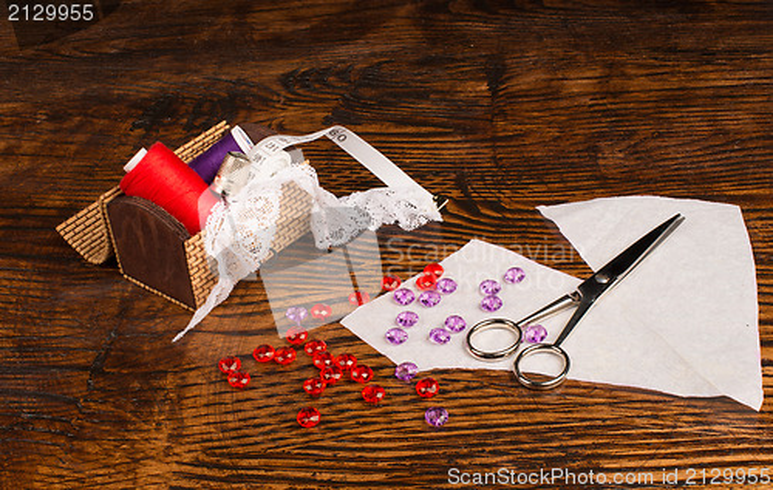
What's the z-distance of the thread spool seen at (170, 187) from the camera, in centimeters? Looks like 75.0 cm.
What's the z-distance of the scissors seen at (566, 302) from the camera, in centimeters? Looks like 73.2 cm.
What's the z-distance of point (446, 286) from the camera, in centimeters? Looks like 75.8 cm.
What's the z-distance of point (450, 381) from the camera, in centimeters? Looks like 70.7 cm.
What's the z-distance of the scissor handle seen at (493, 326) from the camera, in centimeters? Looks like 72.8 cm.
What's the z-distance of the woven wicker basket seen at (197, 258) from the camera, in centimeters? Looks like 73.9 cm.
